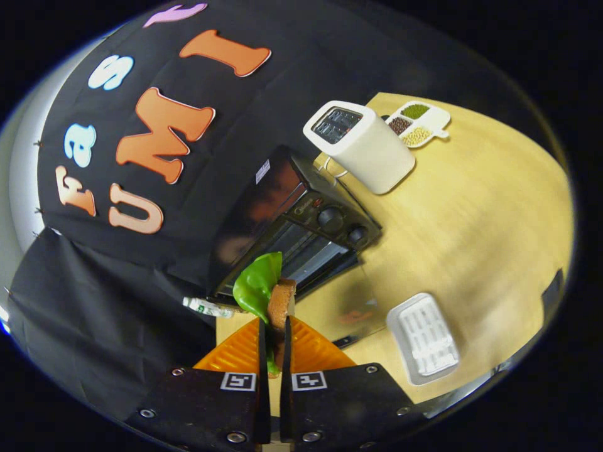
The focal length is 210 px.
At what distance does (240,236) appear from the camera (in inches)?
14.17

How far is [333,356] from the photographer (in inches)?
3.37

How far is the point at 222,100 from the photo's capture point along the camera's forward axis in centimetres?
50.0

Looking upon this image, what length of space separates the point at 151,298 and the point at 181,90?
3.740ft

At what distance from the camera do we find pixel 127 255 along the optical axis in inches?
34.14

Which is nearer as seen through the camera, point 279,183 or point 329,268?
point 279,183

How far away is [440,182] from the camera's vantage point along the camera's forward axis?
0.30 m

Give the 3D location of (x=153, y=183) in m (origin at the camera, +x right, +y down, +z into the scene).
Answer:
(-0.568, -0.201, 0.638)

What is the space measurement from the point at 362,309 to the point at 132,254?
119.6 cm

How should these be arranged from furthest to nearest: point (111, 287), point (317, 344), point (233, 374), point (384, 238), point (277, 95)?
1. point (111, 287)
2. point (277, 95)
3. point (384, 238)
4. point (317, 344)
5. point (233, 374)

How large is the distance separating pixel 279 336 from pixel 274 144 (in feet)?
2.23

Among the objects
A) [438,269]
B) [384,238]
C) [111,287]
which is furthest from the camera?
[111,287]

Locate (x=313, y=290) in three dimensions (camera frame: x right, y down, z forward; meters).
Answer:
(0.030, 0.162, 0.430)

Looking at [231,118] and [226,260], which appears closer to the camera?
[226,260]

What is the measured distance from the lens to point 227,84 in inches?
18.18

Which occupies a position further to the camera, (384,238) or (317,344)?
(384,238)

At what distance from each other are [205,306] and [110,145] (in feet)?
2.59

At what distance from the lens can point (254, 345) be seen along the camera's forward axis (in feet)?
0.31

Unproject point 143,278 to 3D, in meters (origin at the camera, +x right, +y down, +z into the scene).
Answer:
(-0.892, 0.342, 0.886)

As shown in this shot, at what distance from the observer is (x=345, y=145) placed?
29.2 cm

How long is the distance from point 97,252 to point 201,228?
78.1 cm

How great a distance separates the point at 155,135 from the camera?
0.51m

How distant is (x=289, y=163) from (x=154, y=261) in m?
1.08
